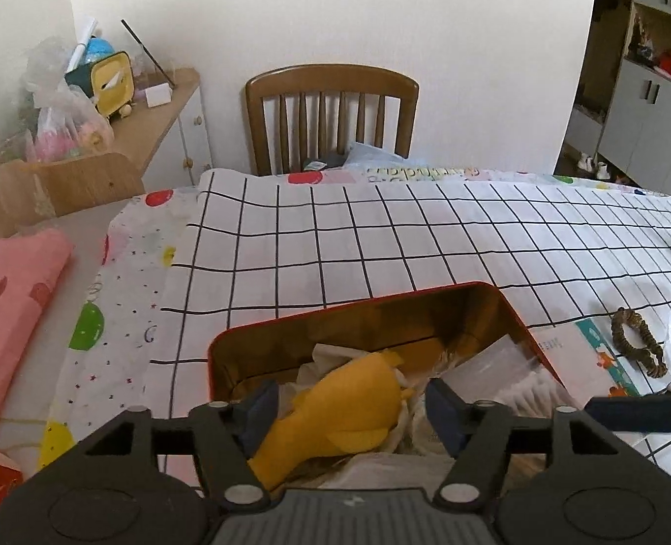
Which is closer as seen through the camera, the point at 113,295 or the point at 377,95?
the point at 113,295

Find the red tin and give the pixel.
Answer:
[519,314]

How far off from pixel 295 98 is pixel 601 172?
7.698ft

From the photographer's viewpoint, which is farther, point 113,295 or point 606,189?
point 606,189

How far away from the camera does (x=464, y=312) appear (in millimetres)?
241

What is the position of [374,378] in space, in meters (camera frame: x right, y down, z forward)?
(0.019, 0.052, 0.178)

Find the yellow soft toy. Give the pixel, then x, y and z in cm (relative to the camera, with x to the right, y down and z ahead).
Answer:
(337, 420), at (0.0, 6.8, 16.1)

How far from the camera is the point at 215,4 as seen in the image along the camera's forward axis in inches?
29.16

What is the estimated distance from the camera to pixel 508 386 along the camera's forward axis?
0.17 metres

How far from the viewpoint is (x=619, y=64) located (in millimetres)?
1694

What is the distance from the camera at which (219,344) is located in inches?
7.62

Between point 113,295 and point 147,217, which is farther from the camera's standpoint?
point 147,217

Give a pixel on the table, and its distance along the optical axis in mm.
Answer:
(406, 226), 370 mm

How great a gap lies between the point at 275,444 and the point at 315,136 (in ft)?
3.25

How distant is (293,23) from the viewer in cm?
82.3

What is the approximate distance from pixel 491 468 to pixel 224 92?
1.08 metres

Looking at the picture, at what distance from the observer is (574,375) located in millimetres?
214

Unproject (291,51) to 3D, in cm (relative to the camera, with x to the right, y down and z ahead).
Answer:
(-12.6, -60.8, 87.9)

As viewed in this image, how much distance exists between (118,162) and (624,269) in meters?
0.64

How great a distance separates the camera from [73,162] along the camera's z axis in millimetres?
384
